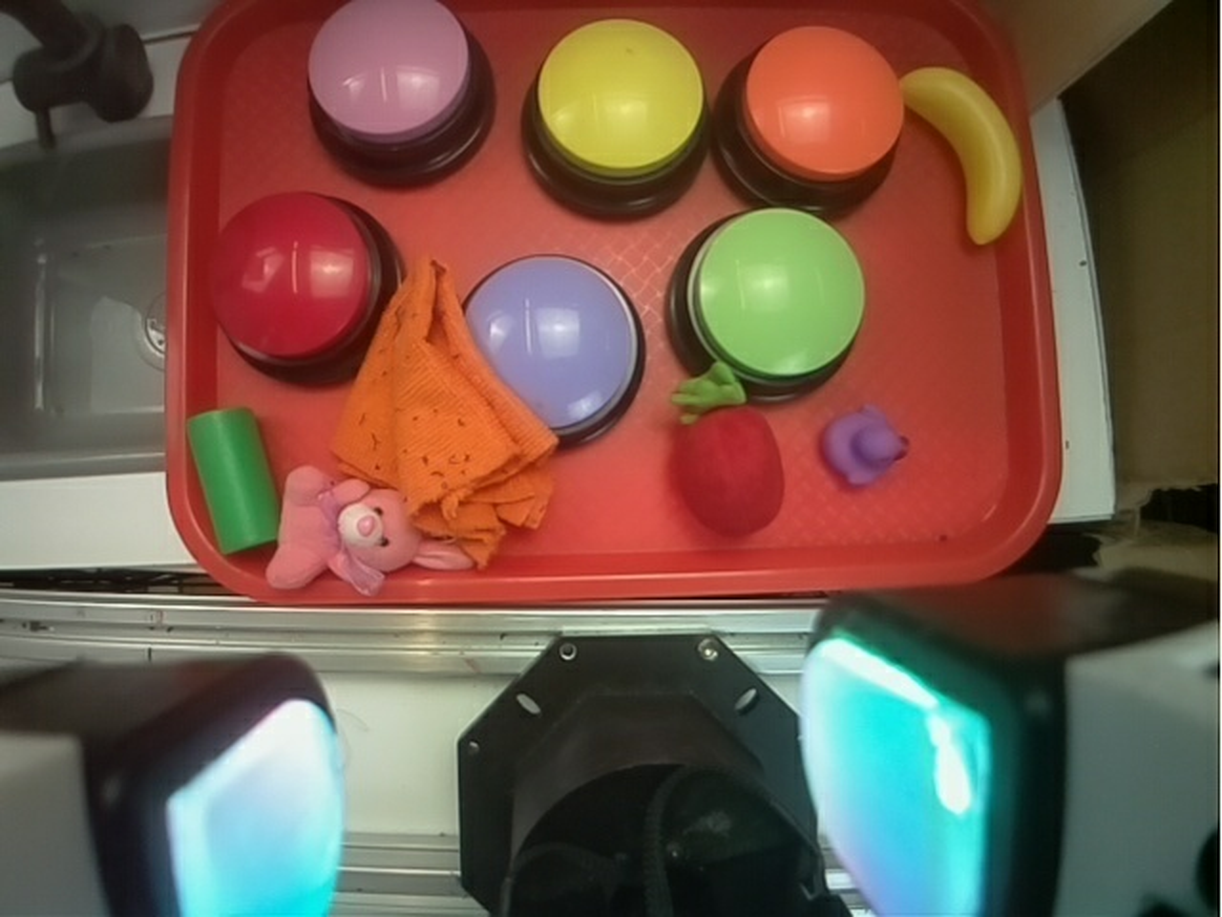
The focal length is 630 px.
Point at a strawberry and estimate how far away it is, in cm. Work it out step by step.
Position in the image: (730, 465)
Edges: (686, 382), (759, 527)
Span in the image = sqrt((759 - 686)^2 + (527 - 382)^2) = 162 px
Physical span: about 6.8 cm
Depth = focal length * physical span / span in the image = 630 * 6.8 / 162 = 26.4 cm
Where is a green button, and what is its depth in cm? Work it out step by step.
Position in the image: (774, 293)
Edges: (704, 238), (846, 352)
Span in the image = sqrt((846 - 704)^2 + (352 - 238)^2) = 182 px
Physical span: about 7.6 cm
Depth = focal length * physical span / span in the image = 630 * 7.6 / 182 = 26.3 cm
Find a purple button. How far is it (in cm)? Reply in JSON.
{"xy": [390, 67], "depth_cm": 26.2}
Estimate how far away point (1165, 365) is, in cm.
27.2
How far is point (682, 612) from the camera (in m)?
0.281
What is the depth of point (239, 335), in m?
0.263
